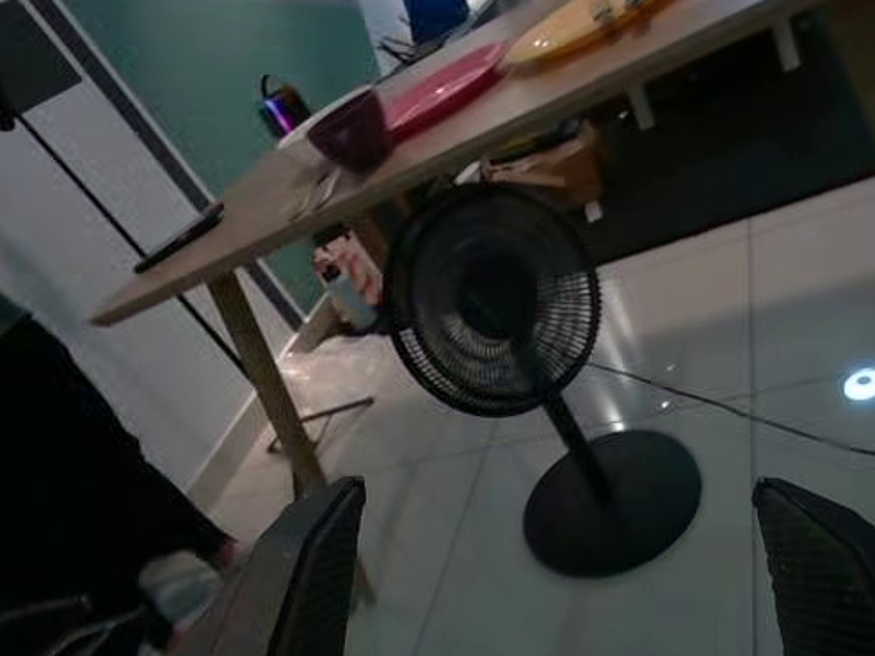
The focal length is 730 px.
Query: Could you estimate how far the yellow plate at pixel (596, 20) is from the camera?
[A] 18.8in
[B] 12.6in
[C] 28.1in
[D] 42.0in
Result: C
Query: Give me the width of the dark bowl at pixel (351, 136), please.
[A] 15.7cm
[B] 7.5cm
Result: B
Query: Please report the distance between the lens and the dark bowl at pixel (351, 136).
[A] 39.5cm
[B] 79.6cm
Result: B
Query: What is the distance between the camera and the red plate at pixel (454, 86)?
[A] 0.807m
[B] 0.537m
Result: A
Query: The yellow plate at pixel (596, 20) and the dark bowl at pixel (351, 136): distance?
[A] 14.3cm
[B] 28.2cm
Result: B
